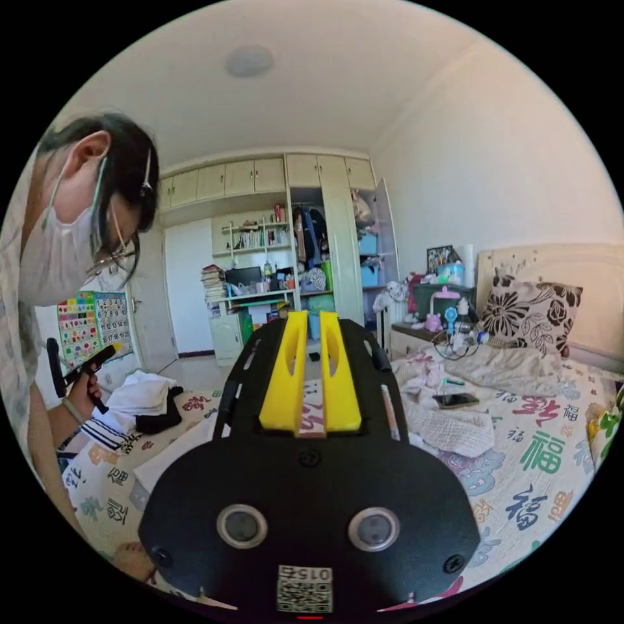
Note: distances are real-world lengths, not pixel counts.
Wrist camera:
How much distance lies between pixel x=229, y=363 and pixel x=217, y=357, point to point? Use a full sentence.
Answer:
distance from pixel x=229, y=363 to pixel x=217, y=357 is roughly 0.200 m
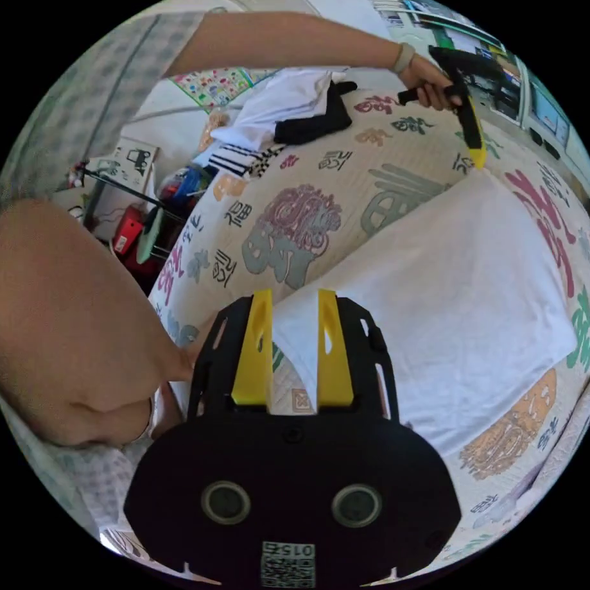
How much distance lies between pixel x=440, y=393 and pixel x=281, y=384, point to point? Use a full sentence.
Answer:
distance from pixel x=440, y=393 to pixel x=281, y=384 is roughly 0.223 m
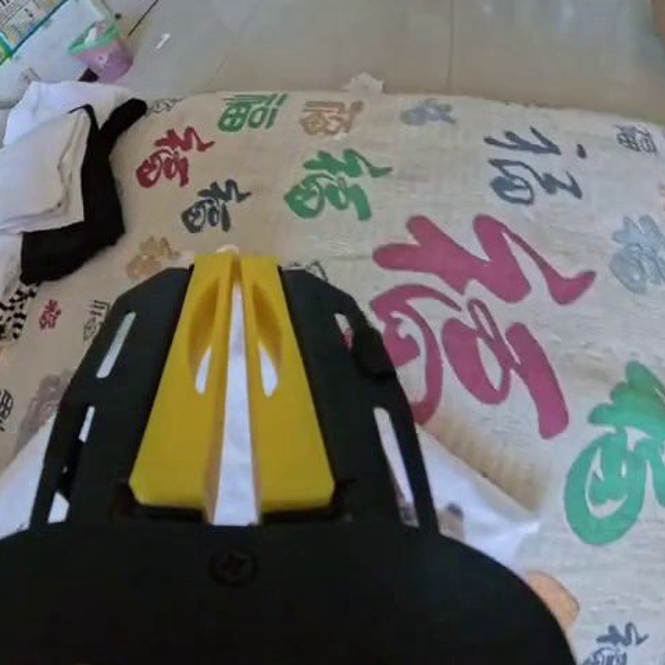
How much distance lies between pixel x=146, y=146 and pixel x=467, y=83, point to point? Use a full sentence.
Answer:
distance from pixel x=146, y=146 to pixel x=467, y=83 is roughly 1.020 m
